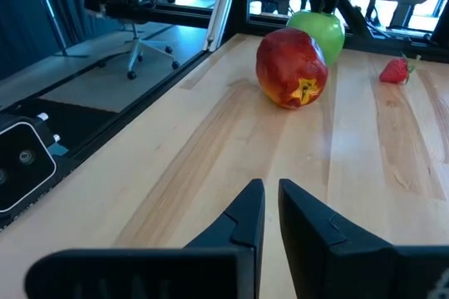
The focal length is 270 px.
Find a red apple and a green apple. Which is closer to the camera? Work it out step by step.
Red apple: at (292, 71), depth ≈ 26.0 cm
Green apple: at (322, 25), depth ≈ 34.5 cm
Compare the depths: 26.0 < 34.5
Closer: red apple
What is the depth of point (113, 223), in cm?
16.8
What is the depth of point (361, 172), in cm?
21.8
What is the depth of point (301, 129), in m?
0.262
